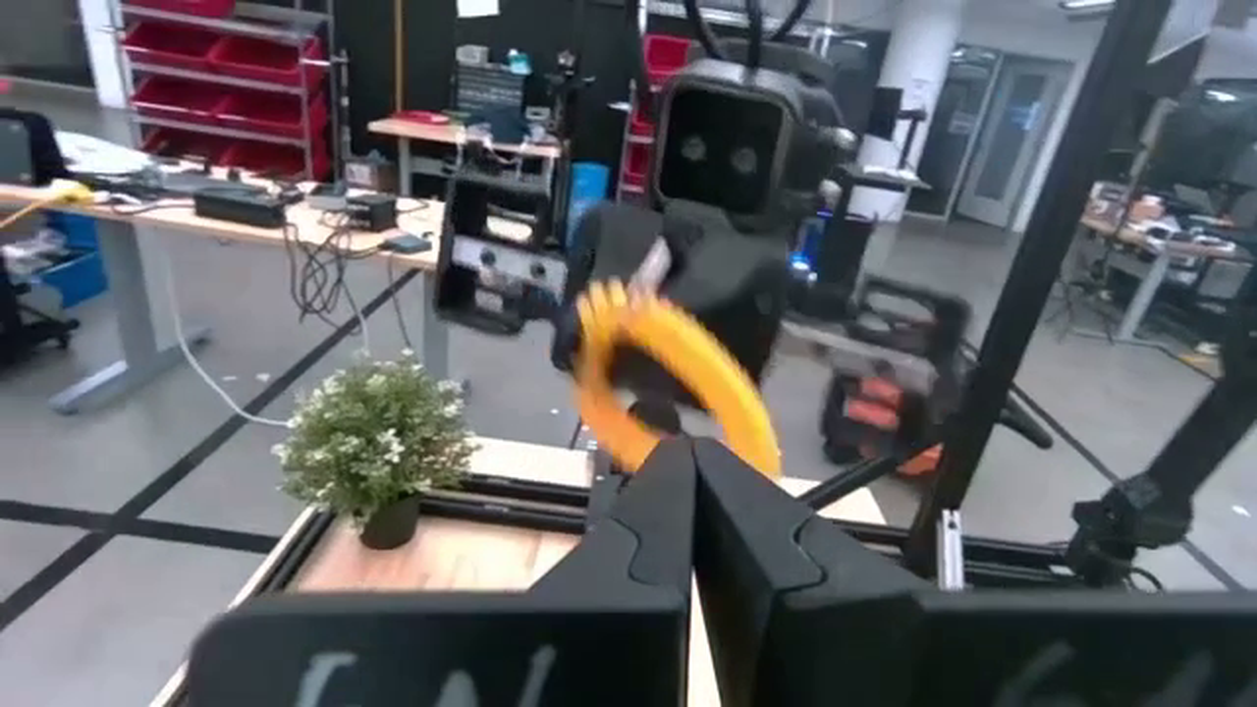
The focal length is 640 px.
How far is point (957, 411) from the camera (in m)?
0.719
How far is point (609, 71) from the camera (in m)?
4.644
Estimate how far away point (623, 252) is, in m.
0.206
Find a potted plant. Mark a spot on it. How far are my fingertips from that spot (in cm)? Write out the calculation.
Where the fingertips would meet: at (692, 470), depth ≈ 11.0 cm
Potted plant: at (378, 448), depth ≈ 63.0 cm
Ahead = object depth - fingertip depth = 63.0 - 11.0 = 52.0 cm
Right of the fingertips ≈ -26.4 cm
Down from the fingertips ≈ 7.0 cm
Straight-line distance = √(ahead² + right² + down²) = √(52.0² + (-26.4)² + 7.0²) = 58.7 cm
